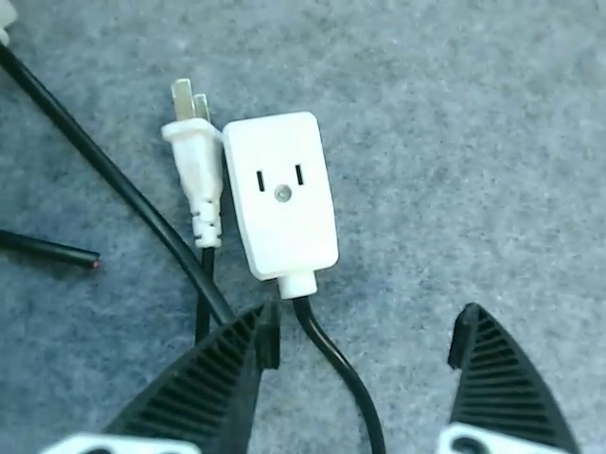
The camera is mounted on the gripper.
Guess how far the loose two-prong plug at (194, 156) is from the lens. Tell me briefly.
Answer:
Roughly 135 mm from the viewpoint.
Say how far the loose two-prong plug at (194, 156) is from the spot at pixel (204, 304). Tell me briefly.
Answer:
About 47 mm, straight-line.
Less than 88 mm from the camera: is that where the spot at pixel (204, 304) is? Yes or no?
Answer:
No.
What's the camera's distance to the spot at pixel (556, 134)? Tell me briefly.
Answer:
Maybe 163 mm.
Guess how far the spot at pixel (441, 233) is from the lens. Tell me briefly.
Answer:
Maybe 152 mm.
